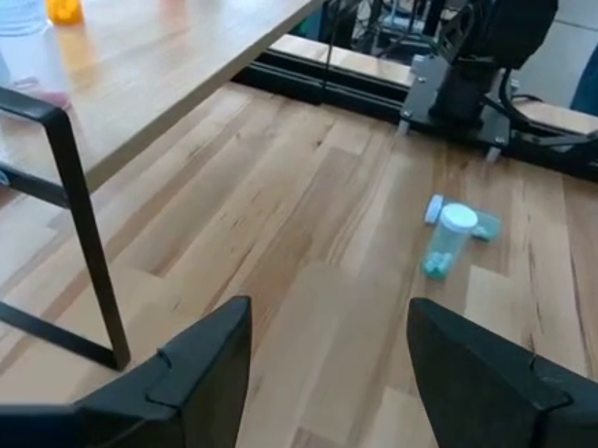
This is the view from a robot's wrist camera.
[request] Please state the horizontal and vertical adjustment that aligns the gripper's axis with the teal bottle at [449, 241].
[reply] 10.7 centimeters to the right; 6.2 centimeters down
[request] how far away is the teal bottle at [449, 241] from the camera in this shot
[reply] 34.6 centimeters
